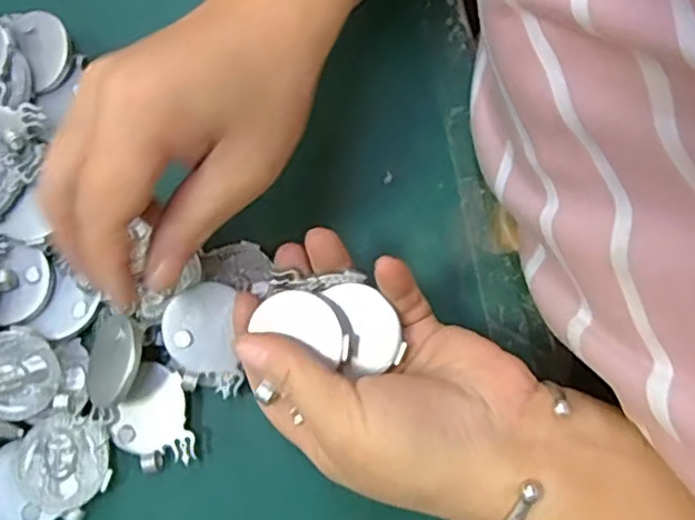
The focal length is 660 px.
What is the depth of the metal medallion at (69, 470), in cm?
28.3
